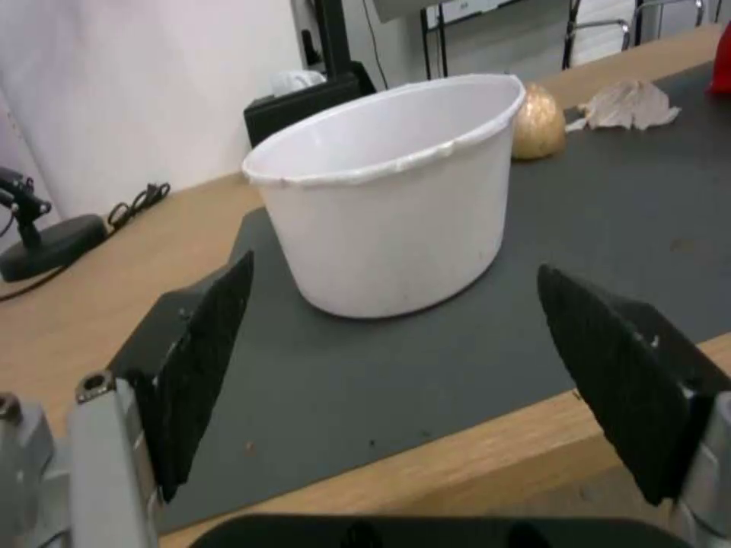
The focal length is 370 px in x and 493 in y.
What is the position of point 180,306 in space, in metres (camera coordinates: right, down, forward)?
(-0.047, 0.006, 0.095)

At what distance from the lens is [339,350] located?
256 mm

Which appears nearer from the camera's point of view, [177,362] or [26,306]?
[177,362]

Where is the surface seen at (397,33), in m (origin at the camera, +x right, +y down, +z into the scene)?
(0.251, -1.357, 2.791)

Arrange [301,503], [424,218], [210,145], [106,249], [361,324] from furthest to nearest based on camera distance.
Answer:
[210,145] → [106,249] → [361,324] → [424,218] → [301,503]

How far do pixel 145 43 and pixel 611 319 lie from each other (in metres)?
0.814

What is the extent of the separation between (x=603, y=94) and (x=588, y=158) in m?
0.139

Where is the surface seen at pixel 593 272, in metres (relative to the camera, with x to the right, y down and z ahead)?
(0.158, 0.000, 0.254)

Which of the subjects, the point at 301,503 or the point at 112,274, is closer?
the point at 301,503

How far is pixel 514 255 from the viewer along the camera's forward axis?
0.958 feet

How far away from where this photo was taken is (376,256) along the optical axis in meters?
0.237

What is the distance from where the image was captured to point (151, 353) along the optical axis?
0.080m

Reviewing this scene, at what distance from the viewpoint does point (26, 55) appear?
0.658 m

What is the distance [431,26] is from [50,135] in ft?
8.106

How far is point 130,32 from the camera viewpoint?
0.667m

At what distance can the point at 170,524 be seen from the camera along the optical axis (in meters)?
0.188

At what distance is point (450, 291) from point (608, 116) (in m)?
0.343

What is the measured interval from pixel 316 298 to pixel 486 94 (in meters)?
0.204

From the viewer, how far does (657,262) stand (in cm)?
24.6

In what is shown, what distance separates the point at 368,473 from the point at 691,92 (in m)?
0.580

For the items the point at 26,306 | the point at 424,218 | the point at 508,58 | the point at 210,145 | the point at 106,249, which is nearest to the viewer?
the point at 424,218

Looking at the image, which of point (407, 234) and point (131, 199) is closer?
point (407, 234)

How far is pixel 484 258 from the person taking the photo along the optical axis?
0.269 meters
